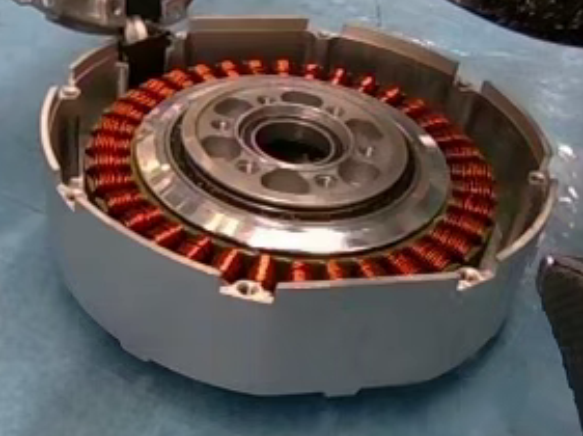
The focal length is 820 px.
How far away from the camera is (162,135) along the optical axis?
153 millimetres

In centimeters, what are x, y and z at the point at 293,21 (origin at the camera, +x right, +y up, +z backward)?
(0.0, 4.4, -18.7)

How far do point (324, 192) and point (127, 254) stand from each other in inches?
1.48

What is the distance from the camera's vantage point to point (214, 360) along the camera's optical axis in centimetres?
12.6

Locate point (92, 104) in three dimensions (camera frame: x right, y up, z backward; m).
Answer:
(-0.041, 0.023, -0.164)

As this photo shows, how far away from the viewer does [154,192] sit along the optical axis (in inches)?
5.52

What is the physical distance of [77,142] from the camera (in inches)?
6.20

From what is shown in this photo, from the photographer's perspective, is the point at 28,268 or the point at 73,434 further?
the point at 28,268

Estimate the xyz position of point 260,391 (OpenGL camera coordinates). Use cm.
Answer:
(-0.5, -2.7, -12.9)

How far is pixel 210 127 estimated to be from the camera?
0.501ft

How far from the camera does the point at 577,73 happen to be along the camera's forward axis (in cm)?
25.2

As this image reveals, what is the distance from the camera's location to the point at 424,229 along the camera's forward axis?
0.469 feet

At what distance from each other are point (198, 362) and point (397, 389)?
3.9cm

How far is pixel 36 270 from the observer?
0.518 ft

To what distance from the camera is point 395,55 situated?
0.185 meters

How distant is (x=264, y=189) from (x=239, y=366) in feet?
0.103

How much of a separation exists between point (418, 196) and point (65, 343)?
68 mm

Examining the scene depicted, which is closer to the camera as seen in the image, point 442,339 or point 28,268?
point 442,339

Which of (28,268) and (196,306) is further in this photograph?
(28,268)

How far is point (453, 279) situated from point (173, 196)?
48 millimetres

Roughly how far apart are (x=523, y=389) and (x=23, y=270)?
96mm
